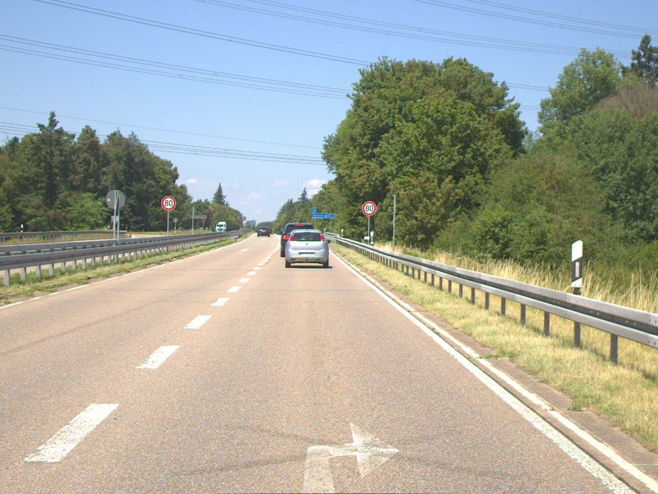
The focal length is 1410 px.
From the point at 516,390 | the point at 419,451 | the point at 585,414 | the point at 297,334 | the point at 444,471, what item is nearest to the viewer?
the point at 444,471

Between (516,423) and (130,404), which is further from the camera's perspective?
(130,404)

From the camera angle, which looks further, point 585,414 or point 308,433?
point 585,414

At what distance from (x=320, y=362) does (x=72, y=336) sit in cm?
456

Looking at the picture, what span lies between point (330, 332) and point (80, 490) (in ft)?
41.5

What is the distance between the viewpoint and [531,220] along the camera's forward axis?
45.4m

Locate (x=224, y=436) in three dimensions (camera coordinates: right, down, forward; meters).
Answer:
(-0.76, 1.38, 10.32)

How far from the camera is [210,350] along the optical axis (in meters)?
17.5

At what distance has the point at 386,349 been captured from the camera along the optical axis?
17.9 m

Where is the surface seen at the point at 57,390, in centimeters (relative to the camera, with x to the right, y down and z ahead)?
(-253, 133, 1317)

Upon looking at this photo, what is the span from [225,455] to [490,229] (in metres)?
36.9

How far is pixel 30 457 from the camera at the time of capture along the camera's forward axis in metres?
9.42

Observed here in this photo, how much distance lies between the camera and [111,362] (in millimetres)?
15915

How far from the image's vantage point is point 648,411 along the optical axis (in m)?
11.3

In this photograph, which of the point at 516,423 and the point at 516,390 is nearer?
the point at 516,423

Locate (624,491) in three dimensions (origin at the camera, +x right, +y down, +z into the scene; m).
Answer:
(1.75, 1.44, 8.37)

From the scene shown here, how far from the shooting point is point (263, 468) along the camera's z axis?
902 centimetres

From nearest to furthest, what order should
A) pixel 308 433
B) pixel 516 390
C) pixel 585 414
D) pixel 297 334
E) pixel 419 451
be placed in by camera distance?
1. pixel 419 451
2. pixel 308 433
3. pixel 585 414
4. pixel 516 390
5. pixel 297 334

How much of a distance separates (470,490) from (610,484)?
92 centimetres

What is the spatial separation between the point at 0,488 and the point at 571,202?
42374mm

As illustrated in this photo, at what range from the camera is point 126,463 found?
916 cm

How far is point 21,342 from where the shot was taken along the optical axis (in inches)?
734

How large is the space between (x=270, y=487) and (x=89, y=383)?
5.81m
